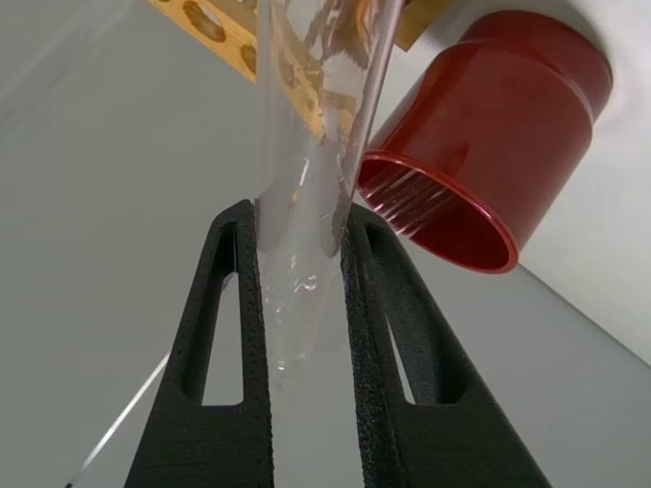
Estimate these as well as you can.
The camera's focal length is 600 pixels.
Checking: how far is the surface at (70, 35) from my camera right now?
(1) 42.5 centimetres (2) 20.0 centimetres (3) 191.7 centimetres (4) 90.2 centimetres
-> 1
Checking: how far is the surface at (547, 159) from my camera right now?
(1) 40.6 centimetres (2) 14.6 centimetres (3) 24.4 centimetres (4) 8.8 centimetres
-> 3
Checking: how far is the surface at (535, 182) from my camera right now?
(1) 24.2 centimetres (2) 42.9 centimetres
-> 1
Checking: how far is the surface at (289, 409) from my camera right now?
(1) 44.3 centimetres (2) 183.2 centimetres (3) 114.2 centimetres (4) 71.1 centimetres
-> 1
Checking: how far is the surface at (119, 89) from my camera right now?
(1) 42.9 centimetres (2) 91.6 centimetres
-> 1
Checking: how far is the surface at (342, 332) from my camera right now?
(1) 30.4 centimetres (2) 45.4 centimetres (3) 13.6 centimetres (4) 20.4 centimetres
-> 2
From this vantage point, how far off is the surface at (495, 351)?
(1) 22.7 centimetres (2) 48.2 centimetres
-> 2
